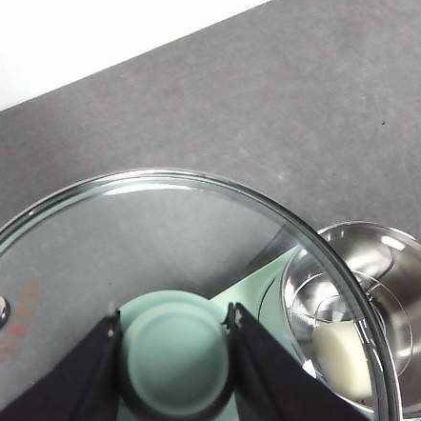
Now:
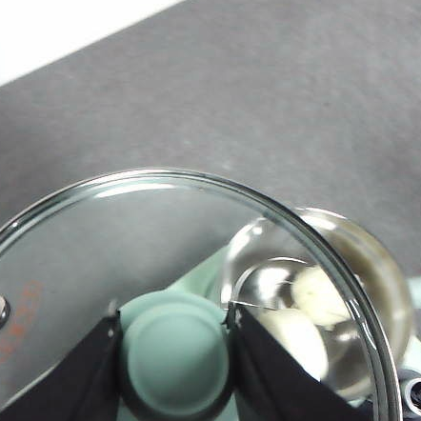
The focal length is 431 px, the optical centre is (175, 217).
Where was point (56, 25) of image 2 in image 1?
[124, 30]
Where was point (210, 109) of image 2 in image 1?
[267, 120]
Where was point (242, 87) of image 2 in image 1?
[299, 100]
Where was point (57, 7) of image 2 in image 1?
[128, 12]
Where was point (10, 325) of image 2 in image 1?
moved
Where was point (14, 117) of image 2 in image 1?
[78, 116]
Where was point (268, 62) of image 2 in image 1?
[325, 77]
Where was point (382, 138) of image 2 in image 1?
out of view
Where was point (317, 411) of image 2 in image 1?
on the gripper
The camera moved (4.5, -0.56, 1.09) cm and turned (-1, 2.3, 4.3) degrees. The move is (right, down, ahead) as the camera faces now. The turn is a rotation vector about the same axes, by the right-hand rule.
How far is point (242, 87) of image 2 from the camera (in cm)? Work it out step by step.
Match in image 1: (299, 100)
Lens distortion: small
With the camera's turn undone = (299, 100) rotated by (1, -2.3, -4.3) degrees = (272, 85)
Disparity in x = 272 - 242 = 30 px
Pixels from centre = 272 - 175 = 97 px
Depth = (focal length * move right - pixels from centre * move ahead) / disparity = (431 * 4.5 - 97 * 1.09) / 30 = (1939.5 - 105.73) / 30 = 1833.77 / 30 = 61.1 cm
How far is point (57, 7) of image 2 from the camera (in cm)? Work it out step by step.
Match in image 1: (128, 12)
Lens distortion: small
With the camera's turn undone = (128, 12) rotated by (1, -2.3, -4.3) degrees = (94, 6)
Disparity in x = 94 - 57 = 37 px
Pixels from centre = 94 - 175 = -81 px
Depth = (focal length * move right - pixels from centre * move ahead) / disparity = (431 * 4.5 - (-81) * 1.09) / 37 = (1939.5 - (-88.29)) / 37 = 2027.79 / 37 = 54.8 cm
